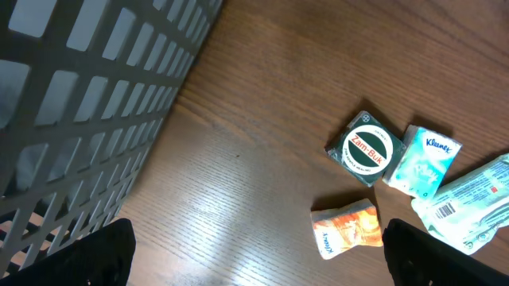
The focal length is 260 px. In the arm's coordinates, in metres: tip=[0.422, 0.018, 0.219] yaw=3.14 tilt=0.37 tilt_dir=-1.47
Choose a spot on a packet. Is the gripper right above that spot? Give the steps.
Packet: at (464, 215)
Spot straight below the gripper: (262, 154)
Offset right in the image ~ 0.226 m
Offset up in the image ~ -0.062 m
Image right, in the arm's axes = (cos(yaw), sin(yaw)) = (cos(3.14), sin(3.14)) = (-1.000, 0.002)
Image up, in the arm's axes = (-sin(yaw), cos(yaw)) = (-0.002, -1.000)
Move = offset right * image right + offset up * image up = 0.226 * (-1.000, 0.002) + (-0.062) * (-0.002, -1.000) = (-0.226, 0.062) m
New position = tip + move = (0.422, 0.018) + (-0.226, 0.062) = (0.196, 0.080) m
Length of the move = sqrt((-0.226)**2 + 0.062**2) = 0.234 m
Lined up (within 0.02 m)? 0.234 >= 0.02, so no
